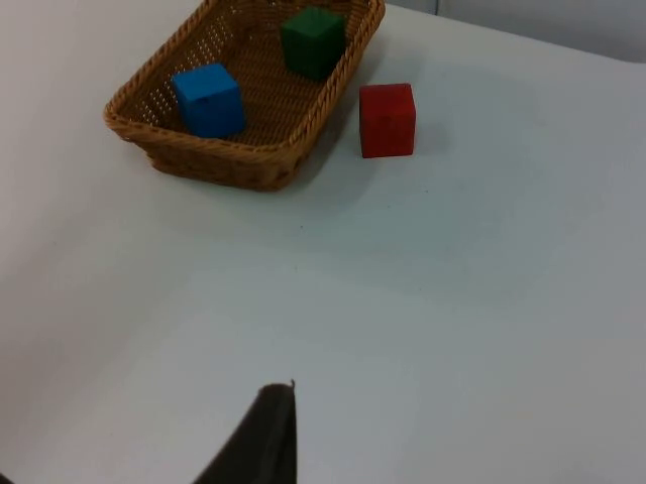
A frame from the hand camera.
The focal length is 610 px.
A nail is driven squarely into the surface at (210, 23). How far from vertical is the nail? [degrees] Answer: 73
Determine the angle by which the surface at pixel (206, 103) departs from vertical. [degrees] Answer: 1
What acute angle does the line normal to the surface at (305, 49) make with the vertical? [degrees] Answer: 89
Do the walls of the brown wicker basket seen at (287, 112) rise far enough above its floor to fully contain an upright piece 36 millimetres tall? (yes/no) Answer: yes
